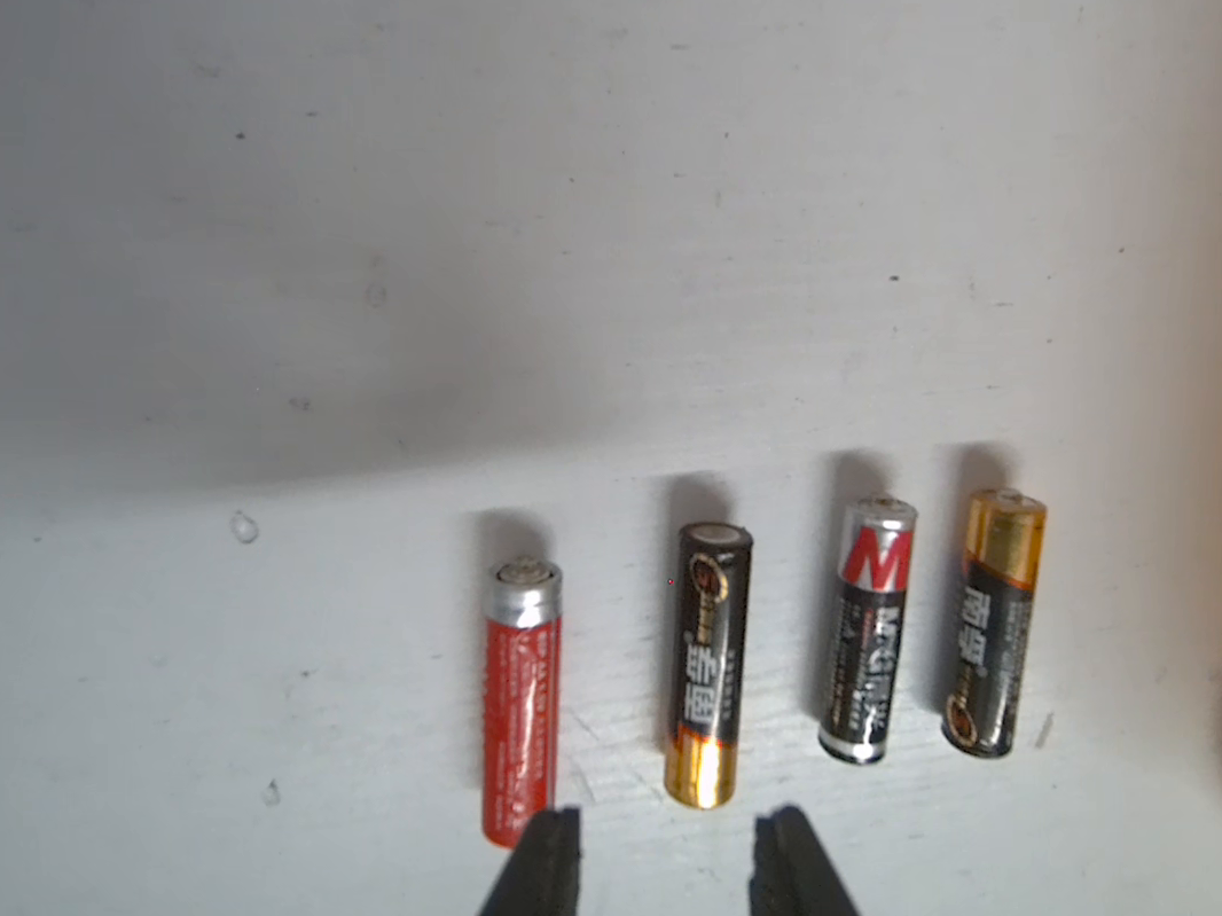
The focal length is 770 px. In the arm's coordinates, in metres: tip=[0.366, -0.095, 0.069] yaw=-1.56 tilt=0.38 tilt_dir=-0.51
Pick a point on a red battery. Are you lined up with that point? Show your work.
Red battery: pixel (522, 694)
Going straight down, the gripper lands at: (617, 638)
Gap right in the picture ≈ -0.018 m
Gap up in the picture ≈ -0.004 m
Picture right, in the arm's axes = (cos(yaw), sin(yaw)) = (cos(-1.56), sin(-1.56)) = (0.011, -1.000)
Picture up, in the arm's axes = (-sin(yaw), cos(yaw)) = (1.000, 0.011)
Move = gap right * picture right + gap up * picture up = -0.018 * (0.011, -1.000) + (-0.004) * (1.000, 0.011) = (-0.004, 0.018) m
New position = tip + move = (0.366, -0.095) + (-0.004, 0.018) = (0.362, -0.077) m
Length of the move = sqrt((-0.004)^2 + 0.018^2) = 0.018 m
Lined up (within 0.02 m)? 0.018 < 0.02, so yes
